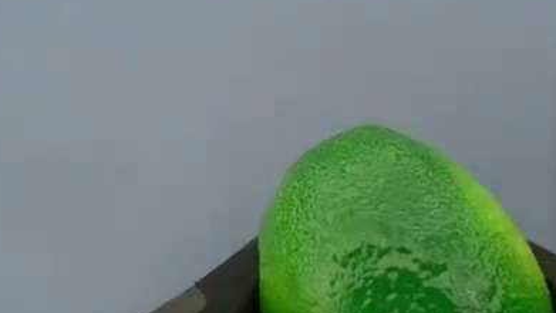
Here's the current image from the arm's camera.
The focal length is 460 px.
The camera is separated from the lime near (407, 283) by 0.065 m.
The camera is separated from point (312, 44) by 0.148 m.
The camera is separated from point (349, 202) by 0.074 m.
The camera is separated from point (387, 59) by 0.144 m.
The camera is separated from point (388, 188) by 0.074 m.
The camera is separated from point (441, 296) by 0.063 m.
